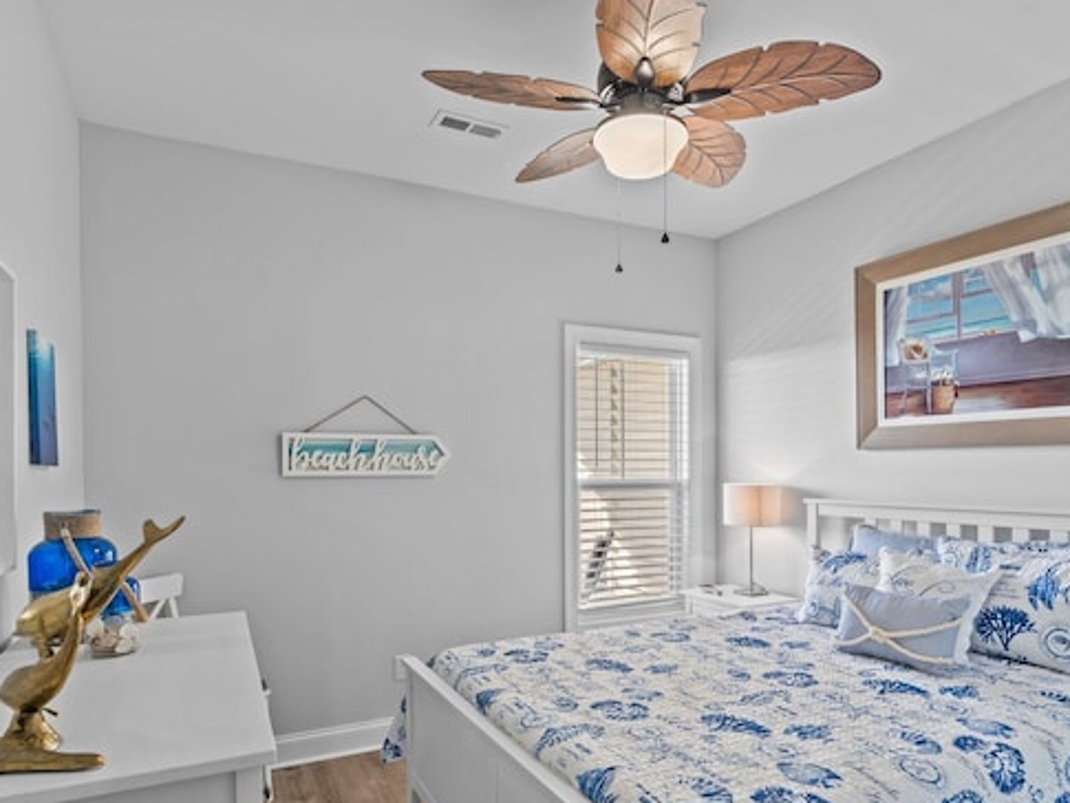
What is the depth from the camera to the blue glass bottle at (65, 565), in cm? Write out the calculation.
Opposite edges: (27, 582), (138, 582)
Real span parallel to the image plane ≈ 28.3 cm
Span in the image = 138 - 27 = 111 px
Focal length ≈ 740 px
Distance = focal length · real span / span in the image = 740 · 28.3 / 111 = 188.7 cm
